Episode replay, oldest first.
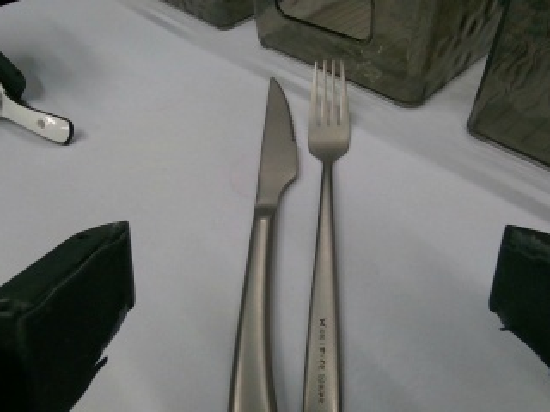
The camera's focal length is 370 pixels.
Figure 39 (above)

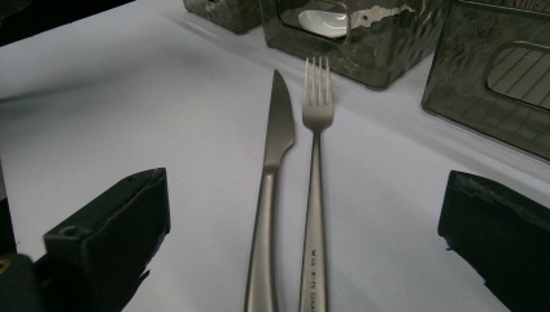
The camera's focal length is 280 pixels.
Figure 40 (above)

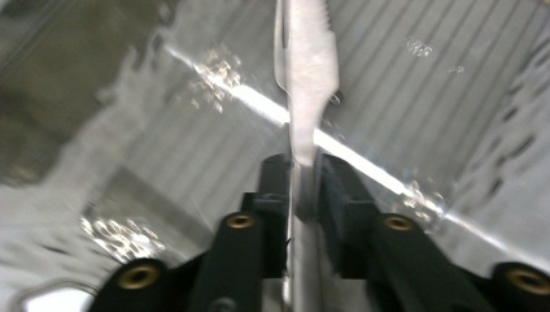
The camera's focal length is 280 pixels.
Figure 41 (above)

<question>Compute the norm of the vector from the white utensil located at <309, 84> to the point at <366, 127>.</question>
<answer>50 millimetres.</answer>
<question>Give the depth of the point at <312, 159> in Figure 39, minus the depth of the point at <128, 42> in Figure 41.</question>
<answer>47 millimetres.</answer>
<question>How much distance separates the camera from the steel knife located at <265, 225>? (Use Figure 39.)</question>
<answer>177 millimetres.</answer>
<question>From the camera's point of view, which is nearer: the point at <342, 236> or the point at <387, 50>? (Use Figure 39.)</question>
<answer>The point at <342, 236>.</answer>
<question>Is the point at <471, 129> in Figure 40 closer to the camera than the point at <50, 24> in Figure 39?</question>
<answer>Yes.</answer>
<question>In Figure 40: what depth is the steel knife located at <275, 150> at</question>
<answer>197 millimetres.</answer>
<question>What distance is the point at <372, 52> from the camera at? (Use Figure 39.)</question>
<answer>222 millimetres.</answer>
